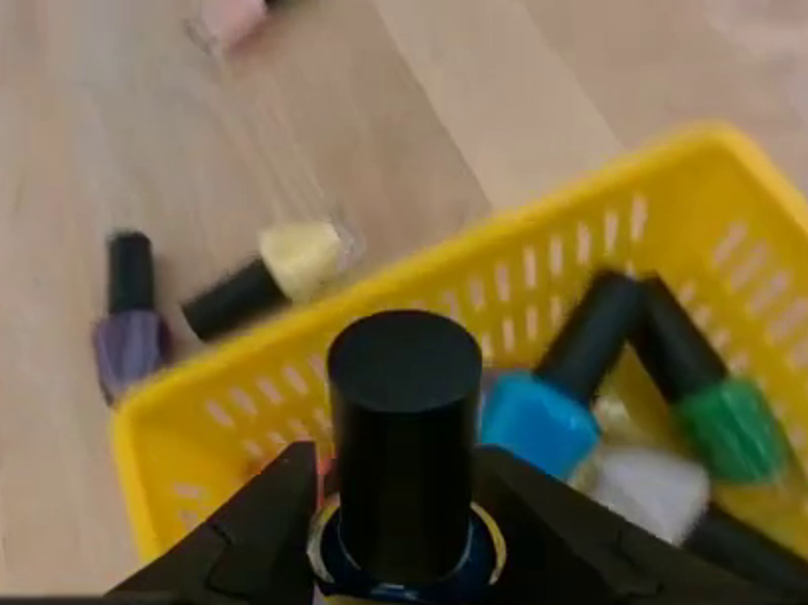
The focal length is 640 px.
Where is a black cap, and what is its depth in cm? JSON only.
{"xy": [575, 364], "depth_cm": 14.6}
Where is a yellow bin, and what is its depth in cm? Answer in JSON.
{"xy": [690, 214], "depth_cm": 14.8}
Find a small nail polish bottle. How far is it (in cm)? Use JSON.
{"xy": [405, 546], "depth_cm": 7.2}
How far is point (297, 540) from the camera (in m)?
0.075
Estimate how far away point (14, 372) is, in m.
0.227
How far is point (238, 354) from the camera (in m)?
0.144
